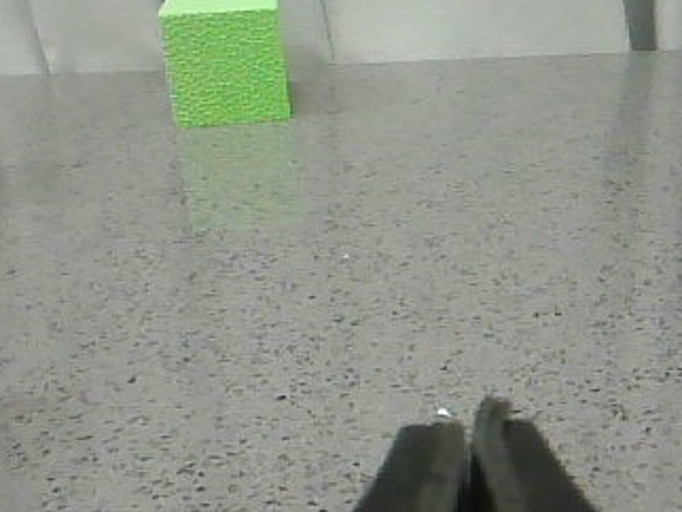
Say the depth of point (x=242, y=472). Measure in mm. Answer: 274 millimetres
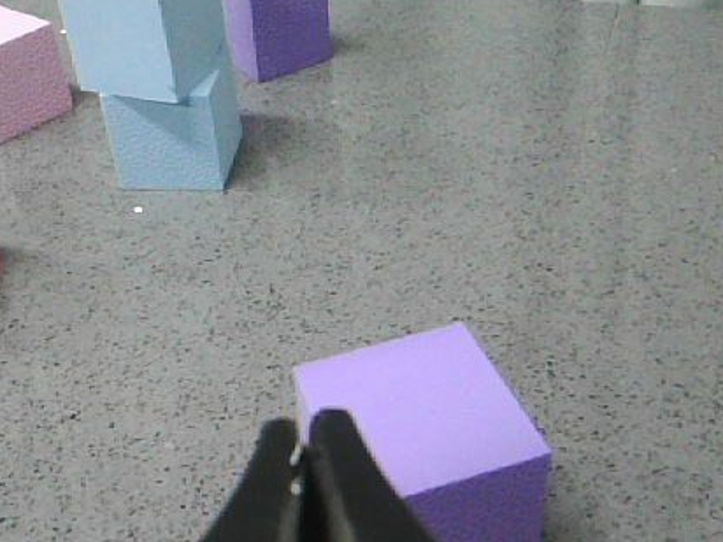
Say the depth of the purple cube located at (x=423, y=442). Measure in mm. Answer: 257 millimetres
